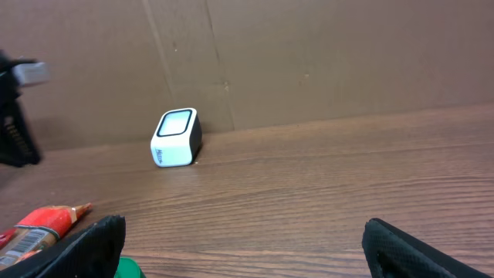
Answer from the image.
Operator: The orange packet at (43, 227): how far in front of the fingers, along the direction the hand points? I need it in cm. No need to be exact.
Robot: 22
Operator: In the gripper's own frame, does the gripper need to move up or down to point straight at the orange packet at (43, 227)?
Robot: down
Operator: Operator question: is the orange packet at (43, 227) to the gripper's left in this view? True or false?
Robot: True
